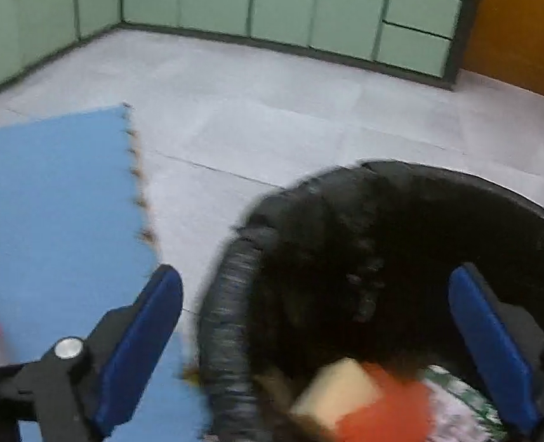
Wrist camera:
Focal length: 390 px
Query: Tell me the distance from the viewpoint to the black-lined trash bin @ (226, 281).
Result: 22.2 cm.
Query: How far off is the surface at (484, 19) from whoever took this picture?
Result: Estimated at 195.7 cm.
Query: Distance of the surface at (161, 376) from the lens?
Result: 19.2 cm, roughly.
